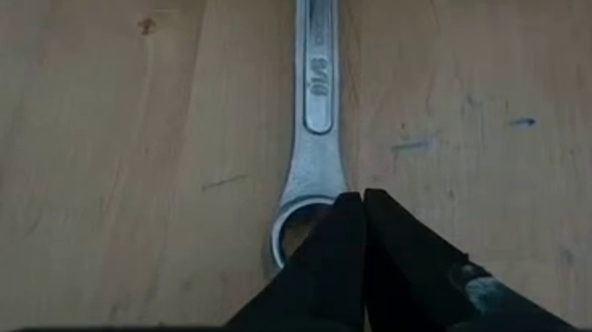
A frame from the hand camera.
Input: Tell me the distance between the camera and the spot at pixel (60, 105). I need it in metres. No need to be exact. Reply in plain English.
Output: Roughly 0.12 m.
Input: If I'm looking through this camera, how far away is the spot at pixel (494, 187) (metres)? No need to be exact. Reply in plain English.
Output: That's 0.11 m.
Input: How distant is the spot at pixel (216, 81) from the spot at pixel (494, 187) (metres)? No need to be exact. Reply in plain English.
Output: 0.07 m or so.
Input: From the camera, how far is the spot at pixel (339, 18) (metres)? No need to be exact. Reply in plain English.
Output: 0.12 m or so.
Input: I'd like the distance from the camera to the spot at pixel (305, 289). I need it in metres. No need to be exact. Reply in plain English.
Output: It's about 0.07 m away.
Input: What distance separates the spot at pixel (60, 105) from the spot at pixel (121, 287) (metres)? No need to be exact. Reply in plain English.
Output: Just about 0.05 m.
